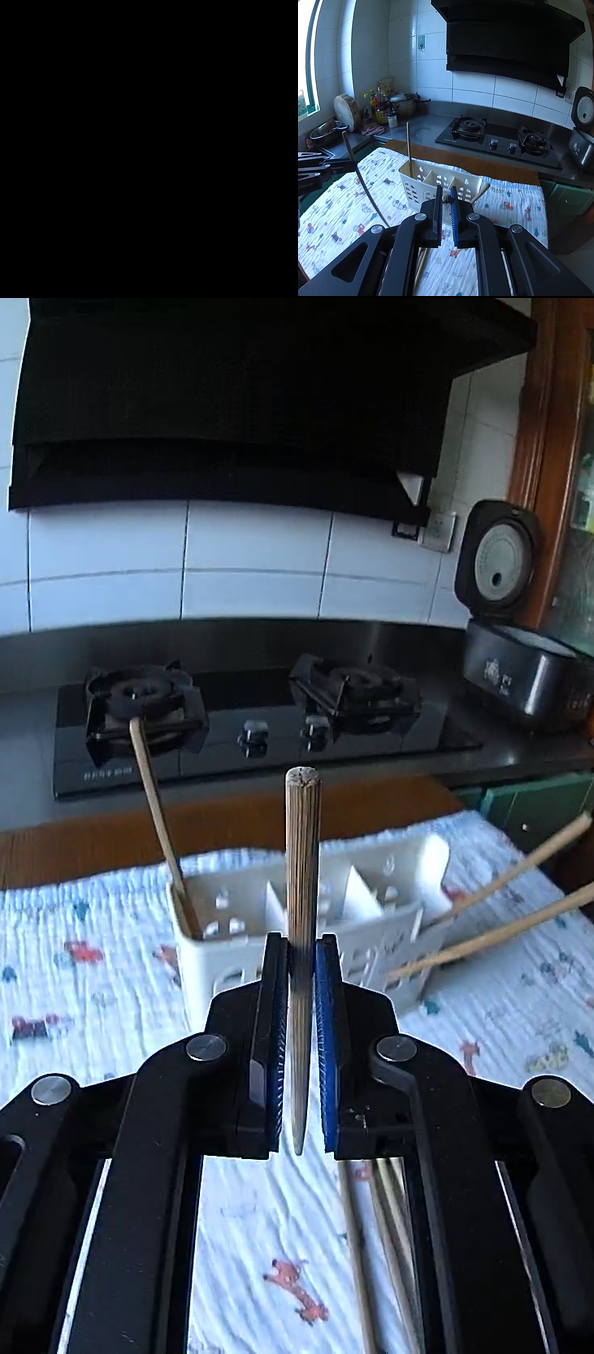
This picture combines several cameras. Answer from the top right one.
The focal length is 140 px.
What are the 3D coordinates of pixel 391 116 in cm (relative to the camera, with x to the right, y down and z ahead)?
(-37.7, -22.5, 91.5)

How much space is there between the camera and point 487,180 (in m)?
0.50

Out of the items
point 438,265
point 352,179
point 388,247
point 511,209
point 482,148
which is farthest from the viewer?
point 482,148

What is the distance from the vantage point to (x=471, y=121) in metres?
0.93

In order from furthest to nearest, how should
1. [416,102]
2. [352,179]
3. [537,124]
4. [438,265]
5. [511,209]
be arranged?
[416,102]
[537,124]
[352,179]
[511,209]
[438,265]

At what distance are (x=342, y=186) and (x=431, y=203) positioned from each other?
21.21 inches

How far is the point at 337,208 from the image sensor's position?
0.34 m

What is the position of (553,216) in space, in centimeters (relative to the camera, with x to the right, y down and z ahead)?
(68.0, 41.7, 61.2)

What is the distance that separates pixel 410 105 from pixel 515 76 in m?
0.83

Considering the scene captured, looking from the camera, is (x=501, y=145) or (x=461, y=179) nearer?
(x=461, y=179)

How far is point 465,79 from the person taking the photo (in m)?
0.99

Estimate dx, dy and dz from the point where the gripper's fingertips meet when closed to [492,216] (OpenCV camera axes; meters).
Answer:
(0.140, 0.159, 0.237)

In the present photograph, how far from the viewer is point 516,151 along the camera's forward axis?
0.72m

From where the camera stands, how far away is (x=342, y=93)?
925 millimetres

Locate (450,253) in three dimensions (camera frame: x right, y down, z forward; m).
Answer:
(0.013, 0.254, 0.269)

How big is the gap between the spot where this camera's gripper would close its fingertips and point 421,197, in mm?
219

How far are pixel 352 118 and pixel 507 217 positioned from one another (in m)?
1.01

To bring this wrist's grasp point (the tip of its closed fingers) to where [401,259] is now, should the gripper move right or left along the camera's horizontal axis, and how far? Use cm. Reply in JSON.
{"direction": "left", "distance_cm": 1.7}

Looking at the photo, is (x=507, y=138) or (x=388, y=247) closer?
(x=388, y=247)

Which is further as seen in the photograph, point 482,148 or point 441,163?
point 482,148

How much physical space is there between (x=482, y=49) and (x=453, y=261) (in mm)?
1086

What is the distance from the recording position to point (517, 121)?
0.97 metres

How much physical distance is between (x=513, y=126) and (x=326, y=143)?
4.611 ft

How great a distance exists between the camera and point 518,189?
456mm

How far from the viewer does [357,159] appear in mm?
769

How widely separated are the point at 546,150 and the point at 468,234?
0.89 m

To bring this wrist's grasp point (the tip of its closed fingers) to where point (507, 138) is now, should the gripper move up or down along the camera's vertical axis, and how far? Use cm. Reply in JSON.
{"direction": "up", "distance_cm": 10.8}
